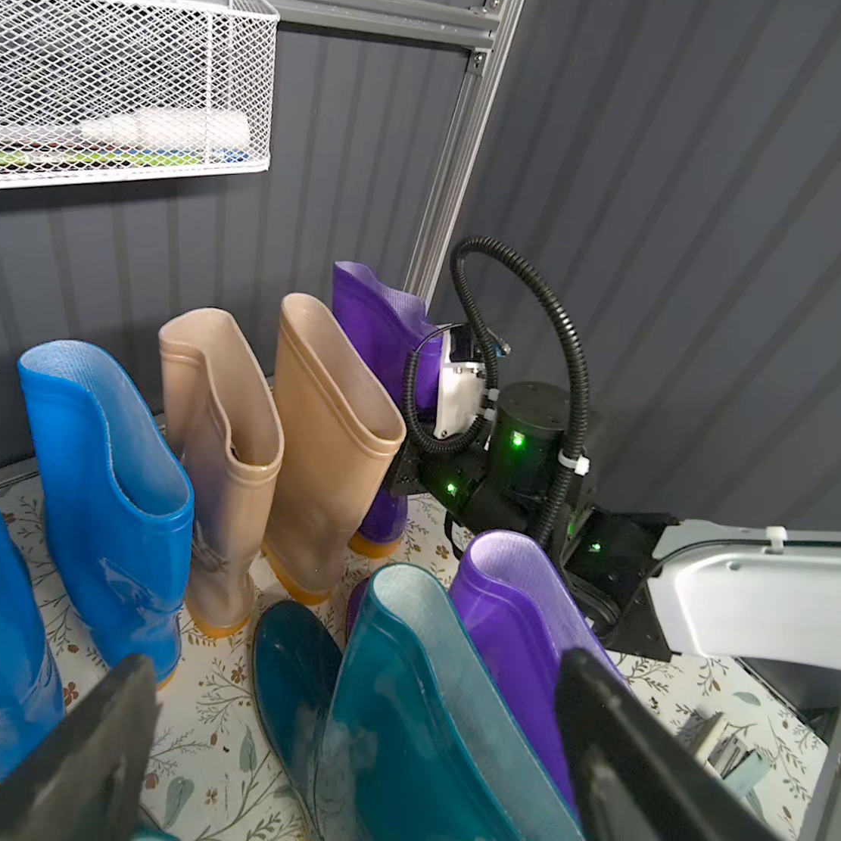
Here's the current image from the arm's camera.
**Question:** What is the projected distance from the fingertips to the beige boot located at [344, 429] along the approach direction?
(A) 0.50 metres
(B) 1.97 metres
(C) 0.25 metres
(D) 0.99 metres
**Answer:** C

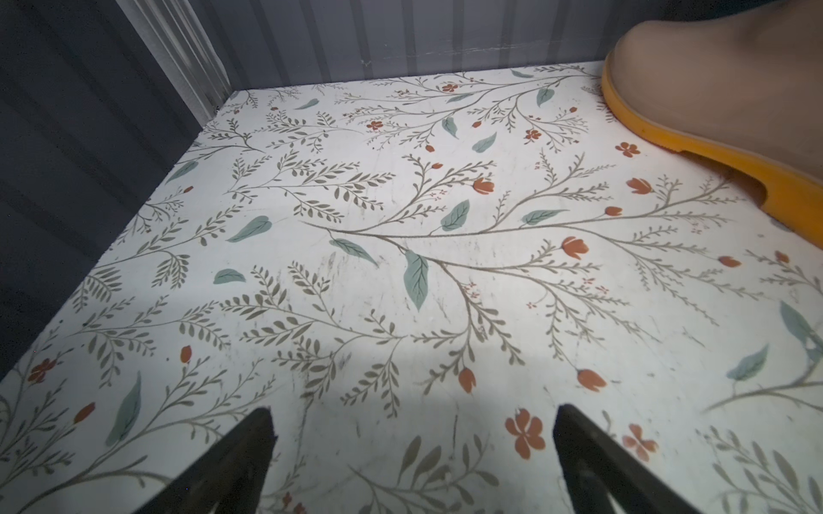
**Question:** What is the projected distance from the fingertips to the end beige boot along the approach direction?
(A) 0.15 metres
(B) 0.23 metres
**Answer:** A

